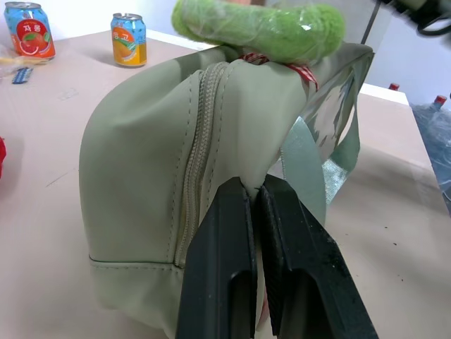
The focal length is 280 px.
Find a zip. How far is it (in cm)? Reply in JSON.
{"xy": [210, 78], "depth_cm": 10.2}
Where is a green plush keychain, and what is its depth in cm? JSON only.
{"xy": [301, 34], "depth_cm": 10.4}
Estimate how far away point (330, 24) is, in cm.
10.4
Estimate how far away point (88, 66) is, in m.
0.506
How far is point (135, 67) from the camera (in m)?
0.527
